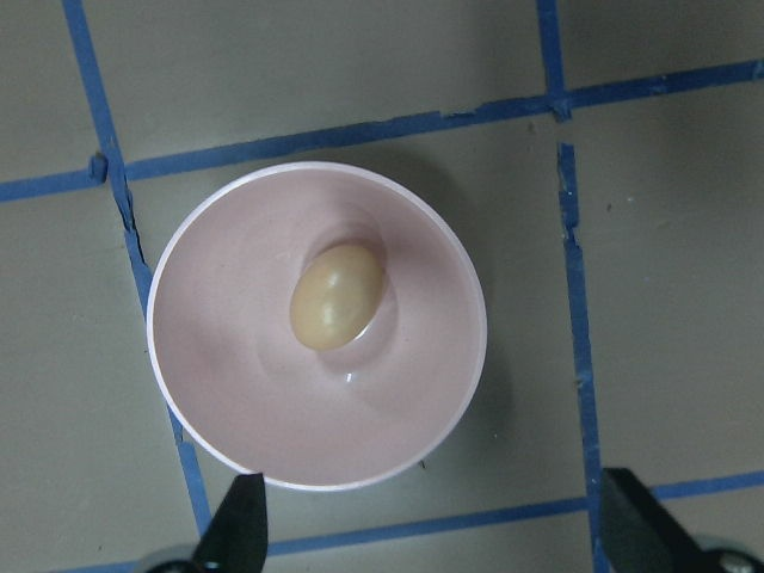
[request] To pick up the egg, how wide is it across in cm? Digits only.
[reply] 4.2
[request] Can you measure the bowl near (340,418) to the egg near (338,291) in cm? Digits only.
[reply] 7.1
[request] what is distance of the bowl to the camera
In cm, please. Digits only.
[reply] 29.7
[request] Does the width of the bowl exceed 10 cm? Return a boolean.
[reply] True
